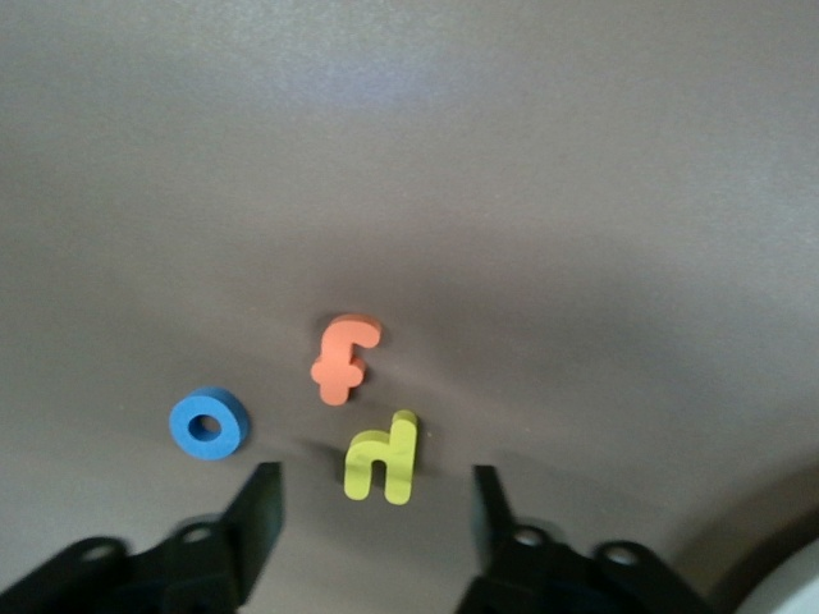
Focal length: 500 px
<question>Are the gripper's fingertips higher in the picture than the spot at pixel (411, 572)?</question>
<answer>Yes</answer>
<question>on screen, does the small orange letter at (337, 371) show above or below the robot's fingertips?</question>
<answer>Above</answer>
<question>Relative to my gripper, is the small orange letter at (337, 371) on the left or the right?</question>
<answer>Left</answer>
